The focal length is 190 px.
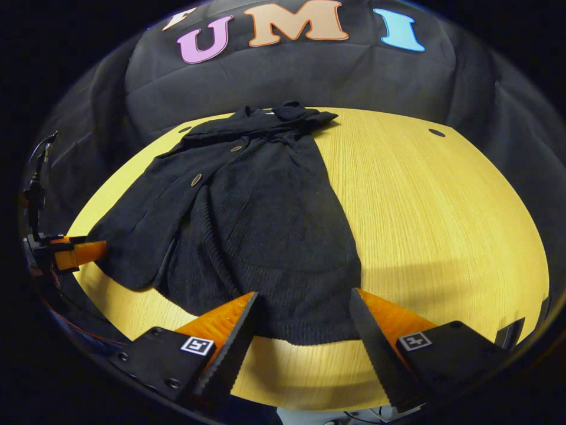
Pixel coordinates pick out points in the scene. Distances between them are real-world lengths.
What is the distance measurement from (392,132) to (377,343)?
44.8 centimetres

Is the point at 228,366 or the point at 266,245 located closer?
the point at 228,366

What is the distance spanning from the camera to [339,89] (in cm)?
53.1

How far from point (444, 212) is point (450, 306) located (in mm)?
124

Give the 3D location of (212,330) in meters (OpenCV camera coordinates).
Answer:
(-0.040, 0.069, 0.080)

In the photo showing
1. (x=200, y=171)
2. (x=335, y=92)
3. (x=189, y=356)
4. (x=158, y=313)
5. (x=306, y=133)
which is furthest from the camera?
(x=335, y=92)

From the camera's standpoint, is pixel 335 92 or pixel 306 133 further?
pixel 335 92

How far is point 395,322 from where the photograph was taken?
0.074 meters

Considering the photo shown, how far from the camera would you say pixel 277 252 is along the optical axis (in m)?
0.154

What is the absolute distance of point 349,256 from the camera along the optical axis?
0.141m

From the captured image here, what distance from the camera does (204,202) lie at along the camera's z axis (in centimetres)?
18.9

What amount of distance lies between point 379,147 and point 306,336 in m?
0.327

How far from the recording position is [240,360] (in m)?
0.073

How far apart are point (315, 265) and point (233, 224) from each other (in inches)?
3.34

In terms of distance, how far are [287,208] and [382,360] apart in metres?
0.162

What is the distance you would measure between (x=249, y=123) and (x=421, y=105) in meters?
0.610

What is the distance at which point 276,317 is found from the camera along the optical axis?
11.7cm

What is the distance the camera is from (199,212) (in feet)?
0.581

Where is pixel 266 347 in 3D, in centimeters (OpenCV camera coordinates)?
(-1.4, 10.4, 10.3)

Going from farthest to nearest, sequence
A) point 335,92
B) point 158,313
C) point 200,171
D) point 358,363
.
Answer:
point 335,92 > point 200,171 > point 158,313 > point 358,363

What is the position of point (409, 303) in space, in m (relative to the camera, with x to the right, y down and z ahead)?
(0.094, 0.075, 0.107)

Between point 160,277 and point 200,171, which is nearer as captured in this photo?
point 160,277

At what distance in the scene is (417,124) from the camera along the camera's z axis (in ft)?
1.363
